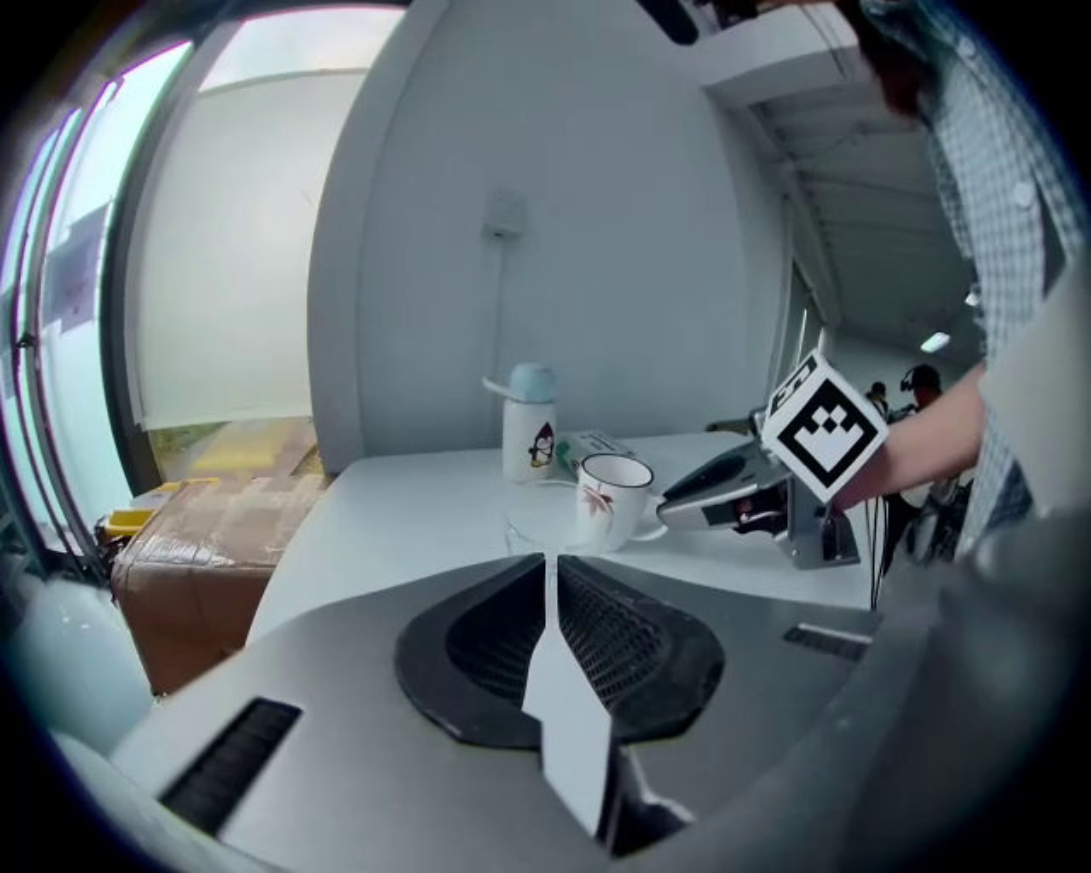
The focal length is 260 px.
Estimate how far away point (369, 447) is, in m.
0.465
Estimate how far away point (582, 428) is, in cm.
71.1
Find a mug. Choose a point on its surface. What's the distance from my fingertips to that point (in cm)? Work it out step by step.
Where the fingertips would meet: pixel (565, 552), depth: about 11.0 cm
Mug: pixel (616, 505), depth: about 23.6 cm
Forward = object depth - fingertip depth = 23.6 - 11.0 = 12.6 cm
Right of the fingertips: about 5.8 cm
Down from the fingertips: about 1.5 cm
Straight-line distance = sqrt(forward^2 + right^2 + down^2) = sqrt(12.6^2 + 5.8^2 + 1.5^2) = 14.0 cm
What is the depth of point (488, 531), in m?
0.291
